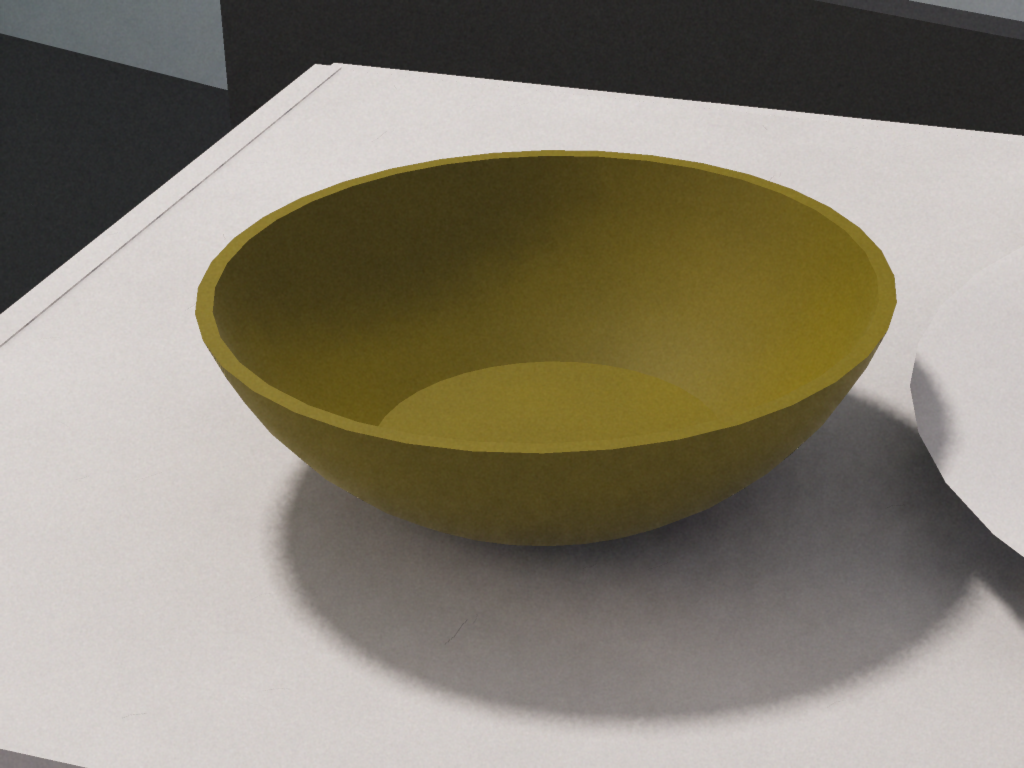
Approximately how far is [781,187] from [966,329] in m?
0.043

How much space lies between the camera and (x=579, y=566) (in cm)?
39.0

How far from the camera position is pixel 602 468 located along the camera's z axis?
0.355 metres

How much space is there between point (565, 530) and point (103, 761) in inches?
3.18

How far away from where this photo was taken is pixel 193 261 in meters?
0.502

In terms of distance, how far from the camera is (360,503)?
410 mm

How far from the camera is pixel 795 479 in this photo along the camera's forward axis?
414 millimetres

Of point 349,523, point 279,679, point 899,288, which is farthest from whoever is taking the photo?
point 899,288

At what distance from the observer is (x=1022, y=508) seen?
375mm

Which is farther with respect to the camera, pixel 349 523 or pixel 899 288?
pixel 899 288

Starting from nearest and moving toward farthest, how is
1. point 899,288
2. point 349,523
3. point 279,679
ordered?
point 279,679, point 349,523, point 899,288

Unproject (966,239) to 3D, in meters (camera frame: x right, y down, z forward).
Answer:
(0.097, -0.031, 0.502)

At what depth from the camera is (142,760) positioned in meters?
0.346

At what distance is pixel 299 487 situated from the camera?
1.364 ft

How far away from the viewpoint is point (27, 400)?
448 mm

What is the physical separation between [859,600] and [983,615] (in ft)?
0.065

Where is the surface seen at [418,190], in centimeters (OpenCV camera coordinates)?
(-1.8, -3.7, 45.1)

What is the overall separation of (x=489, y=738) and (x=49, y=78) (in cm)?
373.4

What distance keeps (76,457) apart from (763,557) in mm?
128

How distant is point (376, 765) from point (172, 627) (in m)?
0.051

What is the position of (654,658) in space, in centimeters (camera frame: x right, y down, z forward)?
(2.2, 4.3, 36.6)

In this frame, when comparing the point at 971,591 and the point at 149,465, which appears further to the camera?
the point at 149,465
